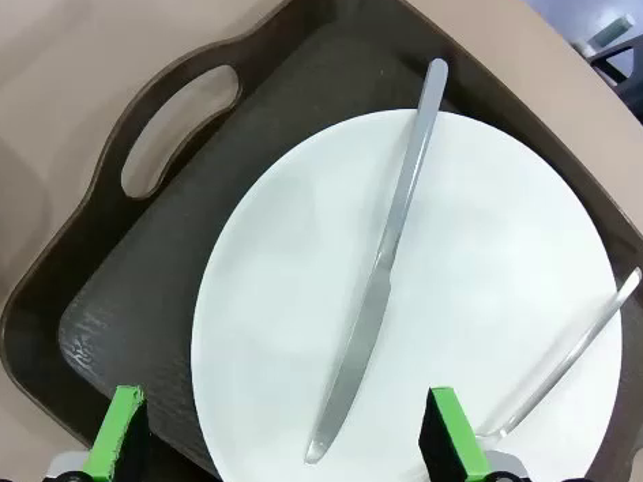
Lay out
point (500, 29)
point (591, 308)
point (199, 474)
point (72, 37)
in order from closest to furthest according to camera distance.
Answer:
1. point (199, 474)
2. point (72, 37)
3. point (591, 308)
4. point (500, 29)

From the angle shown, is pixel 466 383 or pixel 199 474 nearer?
pixel 199 474

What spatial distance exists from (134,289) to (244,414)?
8.1 centimetres

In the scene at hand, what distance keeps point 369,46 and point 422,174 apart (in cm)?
9.1

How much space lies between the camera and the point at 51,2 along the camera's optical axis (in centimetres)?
24.4

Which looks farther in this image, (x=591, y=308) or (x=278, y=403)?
(x=591, y=308)

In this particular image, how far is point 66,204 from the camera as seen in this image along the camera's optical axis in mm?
231

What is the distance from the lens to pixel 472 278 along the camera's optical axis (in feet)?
0.853

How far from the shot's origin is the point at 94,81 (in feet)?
0.801

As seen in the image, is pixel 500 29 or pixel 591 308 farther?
pixel 500 29

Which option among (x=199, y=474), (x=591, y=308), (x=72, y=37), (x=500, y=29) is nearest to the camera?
(x=199, y=474)

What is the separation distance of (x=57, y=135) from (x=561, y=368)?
0.311m

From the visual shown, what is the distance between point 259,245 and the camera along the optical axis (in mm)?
228

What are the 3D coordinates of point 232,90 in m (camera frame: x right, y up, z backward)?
(-0.049, 0.083, -0.262)

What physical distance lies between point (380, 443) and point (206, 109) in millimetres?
197

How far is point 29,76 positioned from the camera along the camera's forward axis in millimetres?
235

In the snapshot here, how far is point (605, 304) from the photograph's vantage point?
27.5cm

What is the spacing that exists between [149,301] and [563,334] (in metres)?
0.232

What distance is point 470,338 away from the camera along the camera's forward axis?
255 millimetres

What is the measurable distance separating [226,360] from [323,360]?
0.154 feet

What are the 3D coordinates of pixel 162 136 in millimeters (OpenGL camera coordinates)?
(-83, 55, -248)

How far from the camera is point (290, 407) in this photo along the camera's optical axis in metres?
0.225

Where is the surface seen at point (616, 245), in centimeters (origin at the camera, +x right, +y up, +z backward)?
(20.6, -0.2, -30.4)
